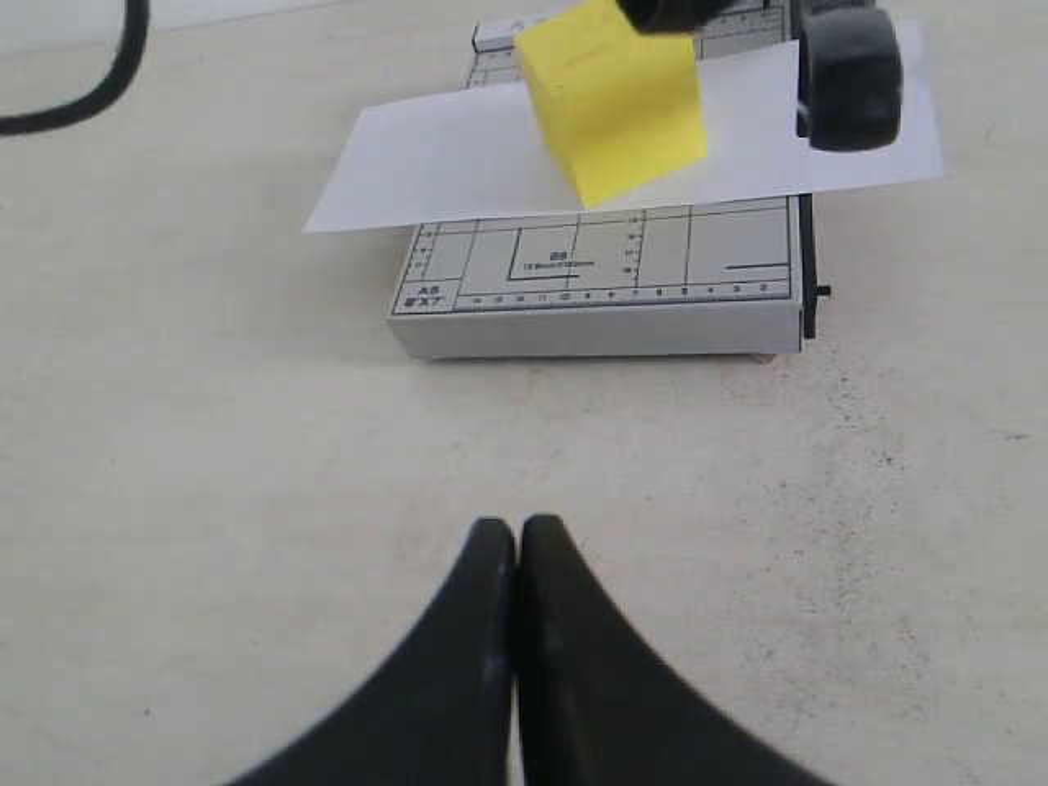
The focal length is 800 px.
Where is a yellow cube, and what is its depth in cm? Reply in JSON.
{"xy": [614, 99], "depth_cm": 33.5}
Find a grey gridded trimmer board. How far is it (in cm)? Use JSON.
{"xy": [606, 302], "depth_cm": 33.5}
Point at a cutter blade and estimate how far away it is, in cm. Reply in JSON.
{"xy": [852, 74], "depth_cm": 17.0}
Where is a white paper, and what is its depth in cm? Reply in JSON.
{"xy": [444, 164], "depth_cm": 42.3}
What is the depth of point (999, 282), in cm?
33.4
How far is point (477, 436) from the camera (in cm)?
36.0
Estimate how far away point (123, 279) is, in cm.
50.5
